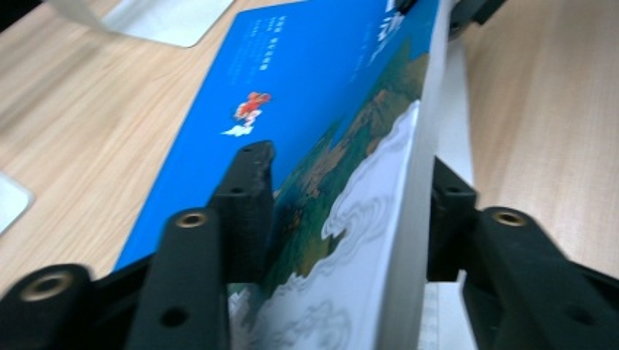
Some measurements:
Input: For this image, is the camera closer to pixel <567, 150> or not, when compared with pixel <479, 43>? (yes/no)
Output: yes
Input: Distance of pixel <136, 69> from the lens? (Unit: mm) Tell me briefly.
Output: The depth is 281 millimetres.
Input: How much is the distance from pixel <136, 69> to pixel <51, 207>? (Unit: mm) Tell me briefly.
Output: About 136 millimetres.
